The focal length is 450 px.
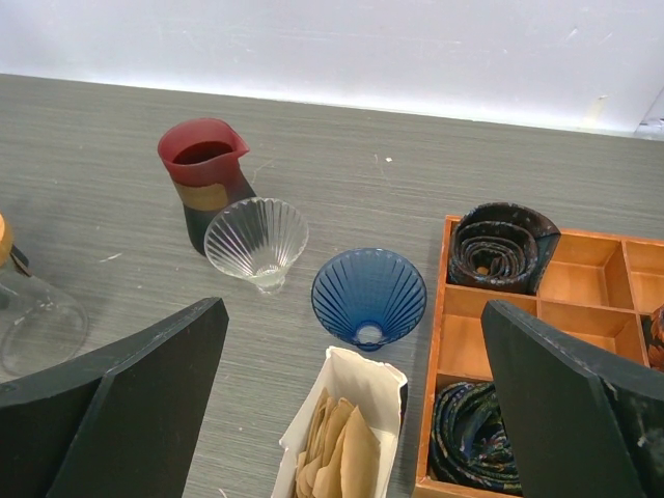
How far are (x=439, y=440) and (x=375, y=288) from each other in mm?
145

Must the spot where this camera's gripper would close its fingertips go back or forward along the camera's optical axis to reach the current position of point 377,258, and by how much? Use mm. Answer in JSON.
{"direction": "forward", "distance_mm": 250}

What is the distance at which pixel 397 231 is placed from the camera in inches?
20.18

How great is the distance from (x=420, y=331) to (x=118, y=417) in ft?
1.21

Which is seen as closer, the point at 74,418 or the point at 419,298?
the point at 74,418

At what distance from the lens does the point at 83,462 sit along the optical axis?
77 mm

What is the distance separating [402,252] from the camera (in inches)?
19.40

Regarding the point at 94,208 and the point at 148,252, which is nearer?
the point at 148,252

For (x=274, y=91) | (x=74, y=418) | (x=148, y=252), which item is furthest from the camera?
(x=274, y=91)

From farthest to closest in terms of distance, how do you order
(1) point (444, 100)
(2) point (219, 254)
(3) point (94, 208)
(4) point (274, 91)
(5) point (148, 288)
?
(4) point (274, 91)
(1) point (444, 100)
(3) point (94, 208)
(5) point (148, 288)
(2) point (219, 254)

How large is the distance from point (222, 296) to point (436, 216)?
0.841 ft

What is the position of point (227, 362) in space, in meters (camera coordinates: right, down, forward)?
(-0.097, 0.107, 0.428)

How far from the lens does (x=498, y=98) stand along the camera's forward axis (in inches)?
24.57

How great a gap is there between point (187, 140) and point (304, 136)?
0.709 ft

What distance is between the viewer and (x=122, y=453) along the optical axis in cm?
8.9

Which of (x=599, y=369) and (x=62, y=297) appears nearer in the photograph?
(x=599, y=369)

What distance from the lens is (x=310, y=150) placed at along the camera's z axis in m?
0.61

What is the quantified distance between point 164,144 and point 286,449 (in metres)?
0.31

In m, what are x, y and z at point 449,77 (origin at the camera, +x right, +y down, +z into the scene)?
(0.166, -0.241, 0.621)

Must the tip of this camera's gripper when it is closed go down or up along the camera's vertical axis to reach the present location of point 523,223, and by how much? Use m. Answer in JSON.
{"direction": "up", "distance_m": 0.044}

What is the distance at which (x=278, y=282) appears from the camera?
464mm

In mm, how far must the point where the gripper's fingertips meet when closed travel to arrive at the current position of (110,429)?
81

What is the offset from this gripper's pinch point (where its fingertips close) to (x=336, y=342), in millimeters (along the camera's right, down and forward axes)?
(-1, 71, 284)

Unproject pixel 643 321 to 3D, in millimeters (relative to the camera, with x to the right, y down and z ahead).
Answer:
(268, 62, 366)

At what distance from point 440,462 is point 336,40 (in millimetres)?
546

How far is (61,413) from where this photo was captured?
7.2cm

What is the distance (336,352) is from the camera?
0.28 meters
